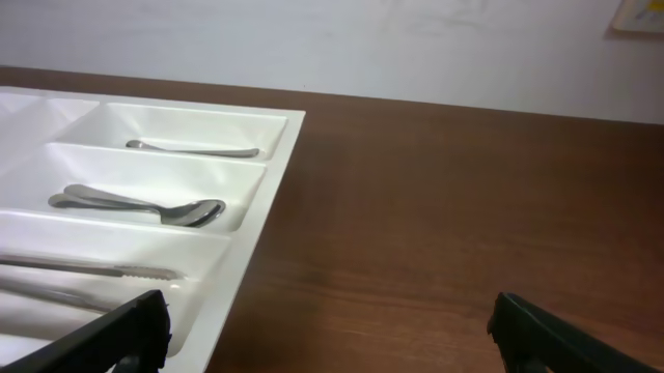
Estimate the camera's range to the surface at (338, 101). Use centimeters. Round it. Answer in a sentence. It's roughly 58 centimetres from the lens.
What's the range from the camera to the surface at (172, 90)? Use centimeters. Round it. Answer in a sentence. The surface at (172, 90) sits about 60 centimetres away.
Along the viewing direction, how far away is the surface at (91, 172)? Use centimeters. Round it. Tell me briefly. Somewhere near 37 centimetres.
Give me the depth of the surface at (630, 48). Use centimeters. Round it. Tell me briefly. About 52 centimetres.
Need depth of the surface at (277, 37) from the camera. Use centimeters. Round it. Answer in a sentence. Its depth is about 57 centimetres.
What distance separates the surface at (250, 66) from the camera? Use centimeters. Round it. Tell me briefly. Depth: 60 centimetres.
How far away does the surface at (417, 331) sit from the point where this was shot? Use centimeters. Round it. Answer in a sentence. It's roughly 26 centimetres from the lens.
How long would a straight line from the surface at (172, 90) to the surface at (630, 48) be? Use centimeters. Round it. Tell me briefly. Approximately 75 centimetres.
